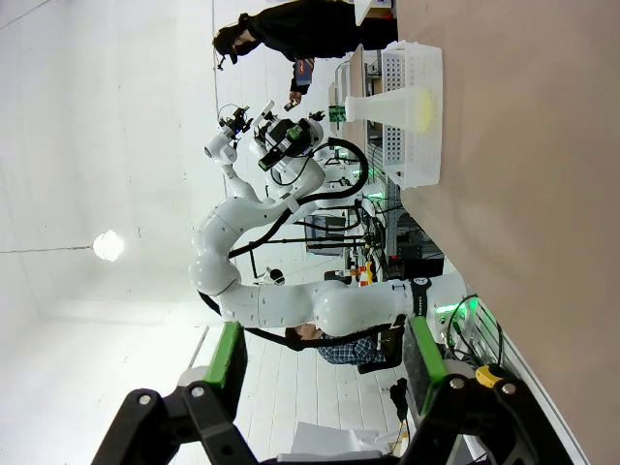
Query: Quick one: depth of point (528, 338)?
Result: 35.2 centimetres
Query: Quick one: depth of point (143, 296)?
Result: 452.0 centimetres
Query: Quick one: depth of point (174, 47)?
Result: 394.5 centimetres
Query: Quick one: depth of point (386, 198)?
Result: 184.2 centimetres
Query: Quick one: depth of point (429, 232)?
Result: 74.3 centimetres
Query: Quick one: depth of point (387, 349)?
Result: 249.6 centimetres
